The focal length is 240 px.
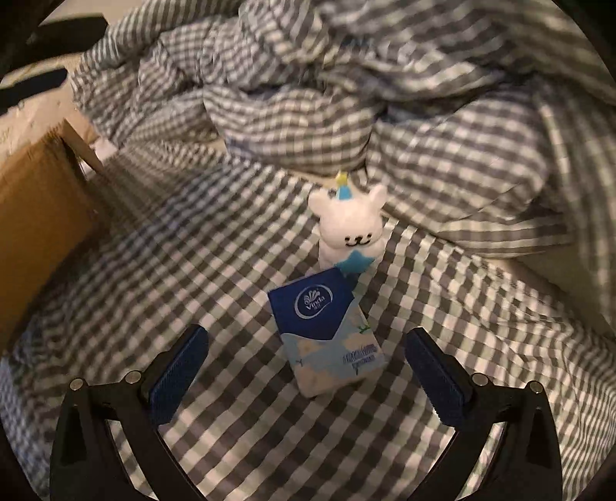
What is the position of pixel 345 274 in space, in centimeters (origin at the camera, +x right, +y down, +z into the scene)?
(2.9, 1.2, 18.0)

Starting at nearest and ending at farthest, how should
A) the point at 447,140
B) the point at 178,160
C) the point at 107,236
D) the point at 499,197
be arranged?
the point at 499,197 → the point at 447,140 → the point at 107,236 → the point at 178,160

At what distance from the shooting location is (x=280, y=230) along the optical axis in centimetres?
21.1

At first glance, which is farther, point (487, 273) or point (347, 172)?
point (347, 172)

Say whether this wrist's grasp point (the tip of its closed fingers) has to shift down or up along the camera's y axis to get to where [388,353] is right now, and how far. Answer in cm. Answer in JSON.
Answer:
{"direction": "down", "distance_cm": 2.6}

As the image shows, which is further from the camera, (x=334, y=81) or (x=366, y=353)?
(x=334, y=81)

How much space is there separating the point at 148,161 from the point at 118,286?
0.258 meters

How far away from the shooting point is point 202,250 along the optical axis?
199 millimetres

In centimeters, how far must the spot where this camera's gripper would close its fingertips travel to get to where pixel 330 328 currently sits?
1.4

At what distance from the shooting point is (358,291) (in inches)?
6.79

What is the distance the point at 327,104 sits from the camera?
20.6 cm

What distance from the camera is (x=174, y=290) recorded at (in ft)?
0.566

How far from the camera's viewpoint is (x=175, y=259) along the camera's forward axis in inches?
7.59

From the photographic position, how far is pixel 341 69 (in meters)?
0.166

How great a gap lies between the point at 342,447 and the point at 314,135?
26.6cm

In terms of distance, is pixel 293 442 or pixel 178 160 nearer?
pixel 293 442

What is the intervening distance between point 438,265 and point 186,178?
30.1 cm

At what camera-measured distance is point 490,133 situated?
12.8 cm

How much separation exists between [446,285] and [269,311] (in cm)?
13.8

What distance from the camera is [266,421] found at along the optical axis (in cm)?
11.7

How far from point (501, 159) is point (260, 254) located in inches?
8.35

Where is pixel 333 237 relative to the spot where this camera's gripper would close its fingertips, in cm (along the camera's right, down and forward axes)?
(1.6, -5.0, 2.8)

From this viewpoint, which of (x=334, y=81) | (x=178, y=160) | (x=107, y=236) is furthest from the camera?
(x=178, y=160)

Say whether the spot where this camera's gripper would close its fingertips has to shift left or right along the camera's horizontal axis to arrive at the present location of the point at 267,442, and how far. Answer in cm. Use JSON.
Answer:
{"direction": "left", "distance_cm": 2.5}

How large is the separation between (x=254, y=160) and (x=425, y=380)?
282mm

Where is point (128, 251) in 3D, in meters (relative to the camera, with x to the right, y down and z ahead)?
(-0.188, -0.007, 0.197)

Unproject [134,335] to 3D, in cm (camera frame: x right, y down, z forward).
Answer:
(-13.7, 6.1, 14.5)
